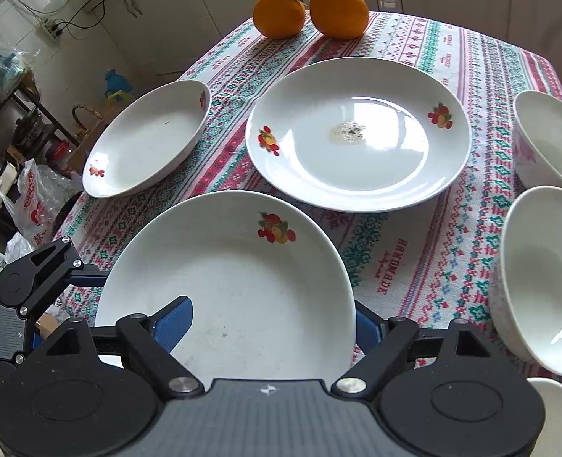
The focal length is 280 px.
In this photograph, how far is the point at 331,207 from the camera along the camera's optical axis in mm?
158

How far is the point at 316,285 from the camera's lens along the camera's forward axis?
0.469ft

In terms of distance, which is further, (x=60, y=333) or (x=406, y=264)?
(x=406, y=264)

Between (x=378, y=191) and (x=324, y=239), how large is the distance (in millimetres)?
84

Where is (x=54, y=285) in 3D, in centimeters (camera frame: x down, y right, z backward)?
(4.3, -17.6, -16.6)

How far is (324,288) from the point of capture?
138 mm

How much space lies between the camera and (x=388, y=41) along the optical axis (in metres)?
0.305

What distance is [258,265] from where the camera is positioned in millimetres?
166

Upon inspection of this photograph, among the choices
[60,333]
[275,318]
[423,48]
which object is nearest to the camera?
[60,333]

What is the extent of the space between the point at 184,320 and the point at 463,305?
163mm

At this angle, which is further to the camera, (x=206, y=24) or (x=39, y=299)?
(x=206, y=24)

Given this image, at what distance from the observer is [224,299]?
0.166 meters

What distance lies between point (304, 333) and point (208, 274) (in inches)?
2.93

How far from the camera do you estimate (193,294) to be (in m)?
0.175

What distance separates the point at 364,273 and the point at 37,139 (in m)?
1.640

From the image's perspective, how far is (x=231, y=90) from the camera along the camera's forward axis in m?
0.323

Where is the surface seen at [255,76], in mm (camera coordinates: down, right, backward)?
(-194, -30, -326)

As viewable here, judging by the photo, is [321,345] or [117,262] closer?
[321,345]

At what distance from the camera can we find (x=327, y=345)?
12.4cm

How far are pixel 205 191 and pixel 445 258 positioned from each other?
0.202 m

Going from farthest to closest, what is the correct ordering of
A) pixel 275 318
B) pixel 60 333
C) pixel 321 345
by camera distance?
pixel 275 318, pixel 321 345, pixel 60 333

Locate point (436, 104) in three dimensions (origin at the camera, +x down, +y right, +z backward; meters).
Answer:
(-0.109, 0.137, -0.205)

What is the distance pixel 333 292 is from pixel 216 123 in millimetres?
239
